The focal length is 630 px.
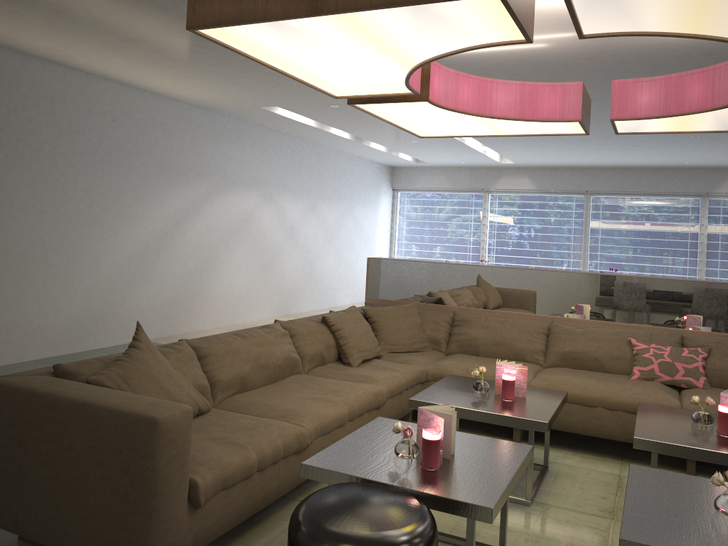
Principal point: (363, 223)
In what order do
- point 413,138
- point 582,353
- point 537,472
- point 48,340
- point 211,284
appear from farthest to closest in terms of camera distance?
1. point 413,138
2. point 211,284
3. point 48,340
4. point 582,353
5. point 537,472

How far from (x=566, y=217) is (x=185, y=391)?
30.6ft

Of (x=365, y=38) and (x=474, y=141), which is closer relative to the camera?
(x=365, y=38)

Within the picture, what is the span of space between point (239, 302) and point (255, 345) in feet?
15.5

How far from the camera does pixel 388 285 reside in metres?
5.00

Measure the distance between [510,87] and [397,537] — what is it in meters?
2.65

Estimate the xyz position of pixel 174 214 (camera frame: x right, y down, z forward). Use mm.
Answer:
(-2019, -98, 6698)

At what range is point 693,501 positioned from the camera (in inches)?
77.9

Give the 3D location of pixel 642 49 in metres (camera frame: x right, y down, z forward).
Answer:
(1.82, -1.14, 4.12)

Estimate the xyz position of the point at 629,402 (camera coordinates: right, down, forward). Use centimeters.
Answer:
(146, 98, 345)

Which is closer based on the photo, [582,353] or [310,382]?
[310,382]

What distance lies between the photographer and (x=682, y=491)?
2.05 meters

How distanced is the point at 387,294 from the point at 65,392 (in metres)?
3.16

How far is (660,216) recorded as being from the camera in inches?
401

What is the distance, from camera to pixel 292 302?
8.93 metres

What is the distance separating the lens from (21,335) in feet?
16.9

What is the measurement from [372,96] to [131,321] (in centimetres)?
415

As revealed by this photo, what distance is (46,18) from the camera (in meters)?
4.13

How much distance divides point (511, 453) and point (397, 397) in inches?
51.4

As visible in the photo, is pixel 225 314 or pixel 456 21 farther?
pixel 225 314

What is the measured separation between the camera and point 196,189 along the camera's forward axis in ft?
23.0

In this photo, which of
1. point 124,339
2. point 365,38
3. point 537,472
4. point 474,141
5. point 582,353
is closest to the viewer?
point 365,38

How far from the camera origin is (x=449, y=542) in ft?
8.11
